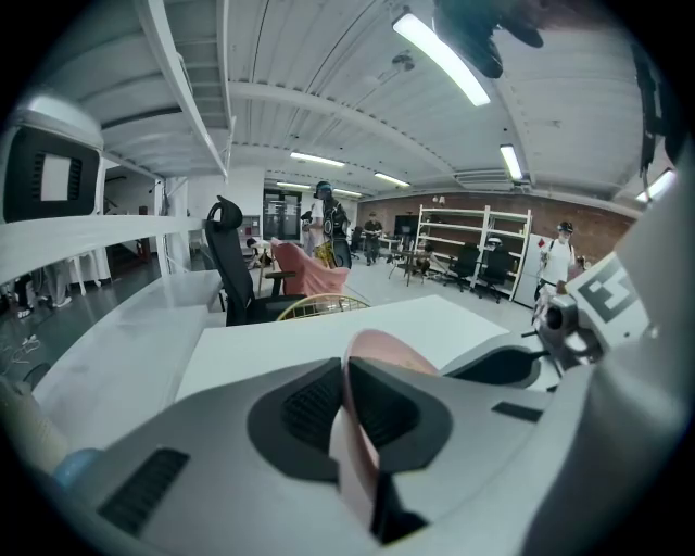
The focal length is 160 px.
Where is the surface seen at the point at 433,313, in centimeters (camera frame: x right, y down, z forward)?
(29.1, 11.4, 49.7)

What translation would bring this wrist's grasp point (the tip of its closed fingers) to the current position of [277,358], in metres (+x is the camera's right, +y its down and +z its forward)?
(-0.137, 0.099, 0.172)

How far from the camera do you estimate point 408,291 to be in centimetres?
299.8

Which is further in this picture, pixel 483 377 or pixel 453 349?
pixel 453 349

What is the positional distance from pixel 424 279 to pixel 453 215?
7.261 ft

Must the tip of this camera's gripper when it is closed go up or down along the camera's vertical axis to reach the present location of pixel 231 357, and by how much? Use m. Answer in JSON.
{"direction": "down", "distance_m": 0.099}

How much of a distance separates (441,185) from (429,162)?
1.773m

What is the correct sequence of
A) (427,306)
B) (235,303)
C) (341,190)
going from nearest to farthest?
(427,306)
(235,303)
(341,190)

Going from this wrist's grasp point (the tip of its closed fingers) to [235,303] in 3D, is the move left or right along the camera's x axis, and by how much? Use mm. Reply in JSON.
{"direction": "left", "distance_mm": 539}

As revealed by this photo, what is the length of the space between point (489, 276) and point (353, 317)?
412.0 cm

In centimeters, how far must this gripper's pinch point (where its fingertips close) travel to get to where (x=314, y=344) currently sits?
24.9

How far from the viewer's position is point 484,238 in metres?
3.157

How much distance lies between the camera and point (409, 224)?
497.7 centimetres

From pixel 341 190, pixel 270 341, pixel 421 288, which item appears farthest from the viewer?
pixel 341 190

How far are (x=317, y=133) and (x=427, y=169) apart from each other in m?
2.948

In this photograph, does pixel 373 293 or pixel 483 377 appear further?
pixel 373 293

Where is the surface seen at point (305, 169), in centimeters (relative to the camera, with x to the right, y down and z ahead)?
(-121.4, -335.0, 445.3)

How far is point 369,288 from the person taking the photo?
2.990 meters

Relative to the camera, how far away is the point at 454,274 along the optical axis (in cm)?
383.9

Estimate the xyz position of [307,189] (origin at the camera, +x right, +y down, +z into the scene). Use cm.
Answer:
(-125.4, -300.1, 506.3)

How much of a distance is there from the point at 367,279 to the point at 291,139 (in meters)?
3.412

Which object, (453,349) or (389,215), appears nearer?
(453,349)

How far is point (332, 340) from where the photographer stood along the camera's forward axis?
13.74 inches

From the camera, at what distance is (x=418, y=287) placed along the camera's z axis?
3.259m

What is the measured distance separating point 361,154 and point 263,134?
222.9cm

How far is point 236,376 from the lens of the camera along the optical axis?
8.93 inches

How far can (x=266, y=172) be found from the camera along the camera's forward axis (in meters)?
4.335
